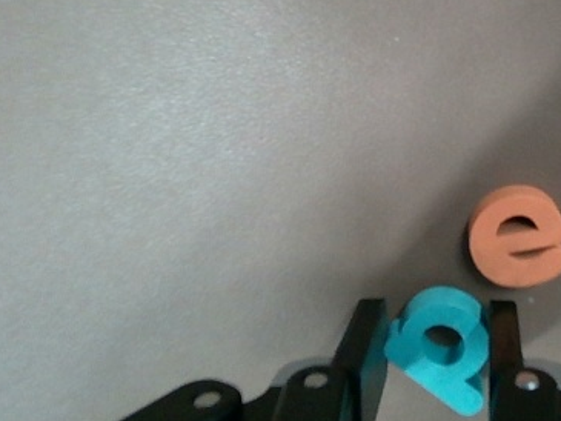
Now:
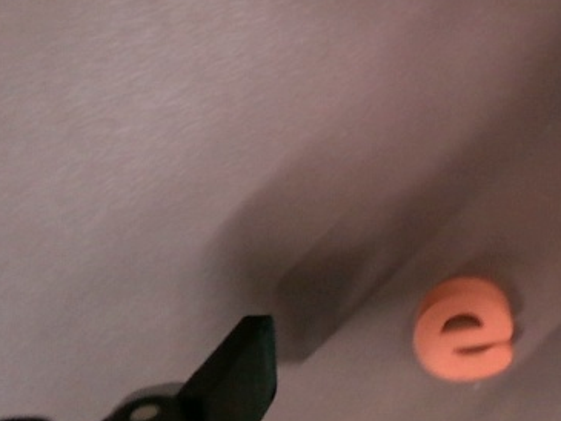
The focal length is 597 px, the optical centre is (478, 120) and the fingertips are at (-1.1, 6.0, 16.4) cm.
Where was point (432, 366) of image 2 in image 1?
[491, 269]
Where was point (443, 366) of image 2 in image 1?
[501, 269]
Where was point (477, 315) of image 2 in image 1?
[529, 217]
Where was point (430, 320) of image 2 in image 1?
[484, 225]
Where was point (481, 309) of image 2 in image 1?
[533, 211]
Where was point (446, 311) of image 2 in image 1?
[499, 215]
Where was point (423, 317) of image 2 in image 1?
[477, 222]
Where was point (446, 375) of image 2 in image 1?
[503, 279]
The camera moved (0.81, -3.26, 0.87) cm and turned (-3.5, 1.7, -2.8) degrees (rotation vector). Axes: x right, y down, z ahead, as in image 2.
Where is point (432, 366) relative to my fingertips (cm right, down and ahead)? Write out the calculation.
Same point in image 1: (491, 269)
Lens distortion: small
Without the rotation = (491, 269) rotated by (3.5, -1.7, 2.8) degrees = (467, 231)
Disparity in y = 231 - 366 = -135 px
Pixels from centre = 231 - 120 = 111 px
Depth = (focal length × move down - pixels from centre × move ahead) / disparity = (597 × (-3.26) - 111 × 0.87) / (-135) = (-1946.22 - 96.57) / (-135) = -2042.79 / (-135) = 15.1 cm
Right of the camera = (x - centre x) × depth / focal length = (432 - 478) × 15.1 / 597 = -1.2 cm
Down from the camera = (y - centre y) × depth / focal length = (366 - 120) × 15.1 / 597 = 6.2 cm
From the fingertips = (right, down, depth) - fingertips = (-1.2, 6.2, 15.1) - (-1.1, 6.0, 16.4) = (-0.1, 0.2, -1.3) cm
Would the fingertips close on that exact spot? yes
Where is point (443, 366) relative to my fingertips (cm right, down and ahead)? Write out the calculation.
Same point in image 1: (501, 269)
Lens distortion: small
Without the rotation = (501, 269) rotated by (3.5, -1.7, 2.8) degrees = (477, 231)
Disparity in y = 231 - 366 = -135 px
Pixels from centre = 231 - 120 = 111 px
Depth = (focal length × move down - pixels from centre × move ahead) / disparity = (597 × (-3.26) - 111 × 0.87) / (-135) = (-1946.22 - 96.57) / (-135) = -2042.79 / (-135) = 15.1 cm
Right of the camera = (x - centre x) × depth / focal length = (443 - 478) × 15.1 / 597 = -0.9 cm
Down from the camera = (y - centre y) × depth / focal length = (366 - 120) × 15.1 / 597 = 6.2 cm
From the fingertips = (right, down, depth) - fingertips = (-0.9, 6.2, 15.1) - (-1.1, 6.0, 16.4) = (0.2, 0.2, -1.3) cm
Would the fingertips close on that exact spot? yes
